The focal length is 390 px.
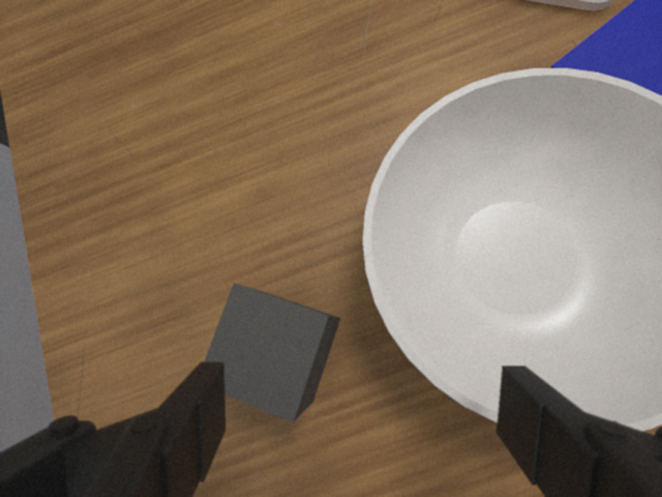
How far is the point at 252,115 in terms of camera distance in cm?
21.6

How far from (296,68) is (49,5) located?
178 mm

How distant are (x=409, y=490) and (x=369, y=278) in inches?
3.91

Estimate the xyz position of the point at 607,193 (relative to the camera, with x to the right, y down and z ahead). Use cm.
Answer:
(12.1, -2.4, 17.0)

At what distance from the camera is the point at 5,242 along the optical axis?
1.340 feet

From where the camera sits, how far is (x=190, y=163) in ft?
0.708

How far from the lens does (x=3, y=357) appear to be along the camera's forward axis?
361 mm

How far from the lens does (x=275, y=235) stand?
0.200m

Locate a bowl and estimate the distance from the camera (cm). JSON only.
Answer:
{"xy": [528, 240], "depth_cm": 17.8}

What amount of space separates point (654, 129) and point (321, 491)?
0.665 feet

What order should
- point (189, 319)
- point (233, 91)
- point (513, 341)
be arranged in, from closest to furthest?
point (513, 341), point (189, 319), point (233, 91)

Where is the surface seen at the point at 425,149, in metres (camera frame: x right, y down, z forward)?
(0.041, -0.043, 0.168)

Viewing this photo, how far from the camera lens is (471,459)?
0.550 ft

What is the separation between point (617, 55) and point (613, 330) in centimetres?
13.5

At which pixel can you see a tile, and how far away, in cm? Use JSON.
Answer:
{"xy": [624, 47], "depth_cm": 19.1}

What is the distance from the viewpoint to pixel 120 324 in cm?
20.3

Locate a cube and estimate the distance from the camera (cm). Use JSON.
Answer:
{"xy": [272, 350], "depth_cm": 14.8}

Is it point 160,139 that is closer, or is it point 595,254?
point 595,254

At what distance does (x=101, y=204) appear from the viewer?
0.218 m

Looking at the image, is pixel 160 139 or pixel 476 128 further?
pixel 160 139
